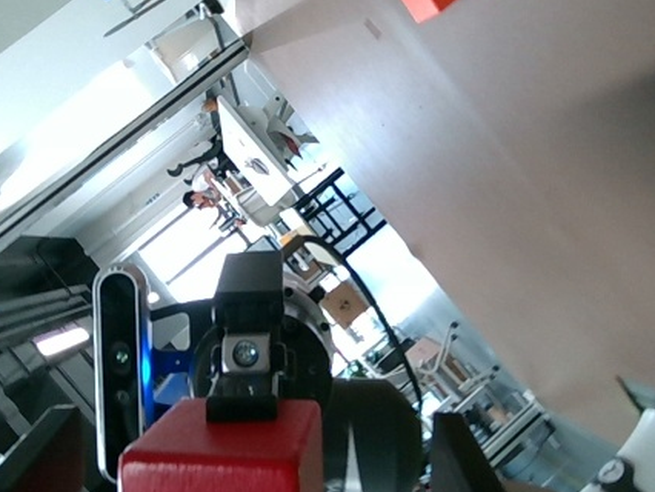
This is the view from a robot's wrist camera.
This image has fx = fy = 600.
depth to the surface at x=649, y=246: 59.6 centimeters.
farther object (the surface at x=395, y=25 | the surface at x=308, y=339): The surface at x=395, y=25.
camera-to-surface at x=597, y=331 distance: 84.4 centimeters.
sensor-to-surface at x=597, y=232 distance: 65.5 centimeters.
